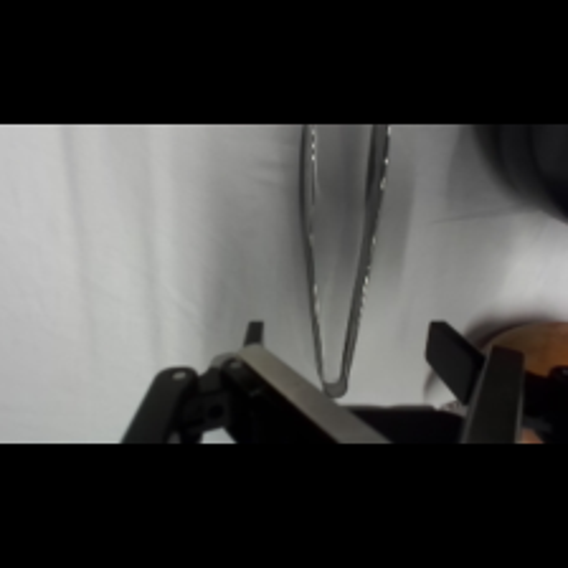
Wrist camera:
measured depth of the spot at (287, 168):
0.232 m.
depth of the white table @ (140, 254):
0.250 m.
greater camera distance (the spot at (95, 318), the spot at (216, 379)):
The spot at (95, 318).
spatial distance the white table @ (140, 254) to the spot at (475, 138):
0.273 m.
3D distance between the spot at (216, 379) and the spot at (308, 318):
0.163 m.
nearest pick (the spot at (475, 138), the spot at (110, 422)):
The spot at (475, 138).
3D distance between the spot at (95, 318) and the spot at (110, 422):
0.105 m.
